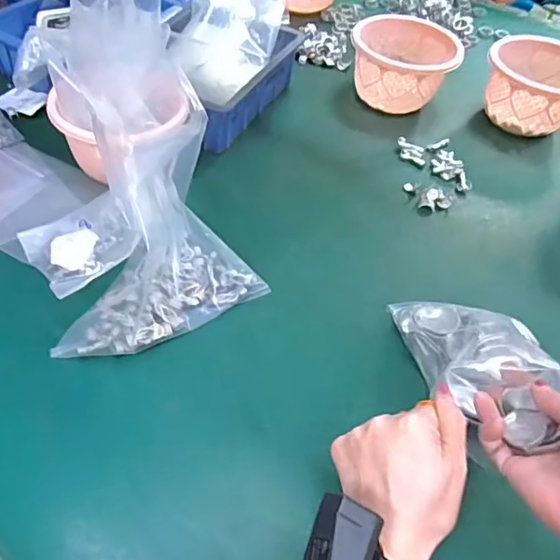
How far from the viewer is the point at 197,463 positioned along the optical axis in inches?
16.71

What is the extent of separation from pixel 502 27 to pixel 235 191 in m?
0.68

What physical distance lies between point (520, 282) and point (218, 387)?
0.37m

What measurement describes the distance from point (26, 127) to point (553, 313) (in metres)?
0.66

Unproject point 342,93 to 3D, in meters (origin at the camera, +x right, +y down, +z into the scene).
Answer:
(0.092, -0.281, 0.835)

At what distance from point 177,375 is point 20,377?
0.13 metres

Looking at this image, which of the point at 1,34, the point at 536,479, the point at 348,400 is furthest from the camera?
the point at 1,34

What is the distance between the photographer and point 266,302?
0.54 meters

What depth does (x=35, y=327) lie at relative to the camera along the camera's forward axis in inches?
18.46

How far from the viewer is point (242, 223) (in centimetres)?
61.2

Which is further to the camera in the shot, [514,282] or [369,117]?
[369,117]

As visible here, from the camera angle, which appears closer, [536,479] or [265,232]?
[536,479]

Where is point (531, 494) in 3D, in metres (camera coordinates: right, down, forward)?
(0.155, 0.134, 0.349)

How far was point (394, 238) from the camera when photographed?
0.64 m

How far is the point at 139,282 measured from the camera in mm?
505

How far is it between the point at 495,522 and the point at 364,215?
0.36 meters

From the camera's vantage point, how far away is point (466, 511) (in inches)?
16.77

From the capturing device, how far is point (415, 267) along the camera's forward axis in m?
0.62

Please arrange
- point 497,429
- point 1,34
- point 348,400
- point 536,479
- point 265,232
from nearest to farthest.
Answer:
point 536,479
point 497,429
point 348,400
point 265,232
point 1,34

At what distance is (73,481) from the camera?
0.40 meters

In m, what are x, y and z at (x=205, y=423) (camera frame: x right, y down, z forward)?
(-0.064, 0.122, 0.450)

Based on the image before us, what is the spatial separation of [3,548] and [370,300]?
0.39 m

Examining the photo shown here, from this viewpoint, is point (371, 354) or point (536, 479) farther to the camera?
point (371, 354)
